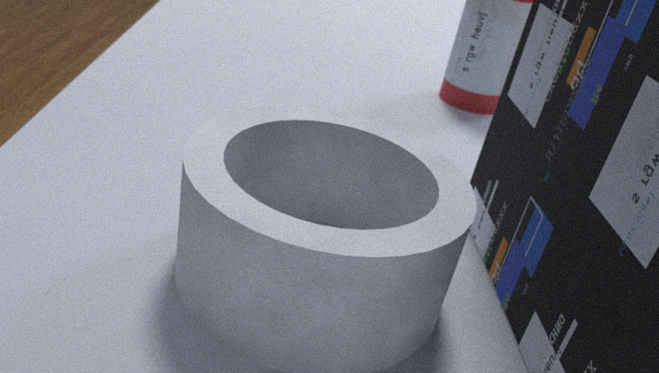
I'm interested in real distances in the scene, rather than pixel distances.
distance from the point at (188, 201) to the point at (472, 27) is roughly 11.1 inches
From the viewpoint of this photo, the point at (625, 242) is 6.3 inches away.
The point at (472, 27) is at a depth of 15.7 inches.
